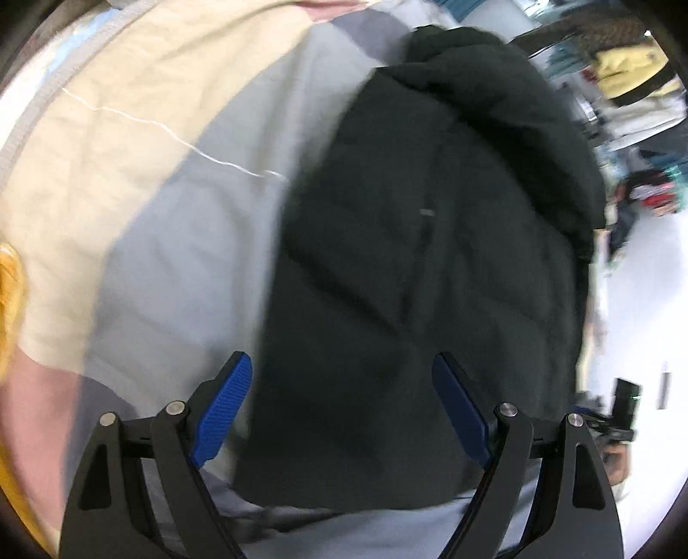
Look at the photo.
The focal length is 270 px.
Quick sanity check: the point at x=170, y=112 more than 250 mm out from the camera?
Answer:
no
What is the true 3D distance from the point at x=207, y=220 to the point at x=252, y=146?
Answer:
6.8 cm
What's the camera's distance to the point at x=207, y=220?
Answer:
14.3 cm
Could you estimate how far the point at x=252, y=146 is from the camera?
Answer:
16.6 cm
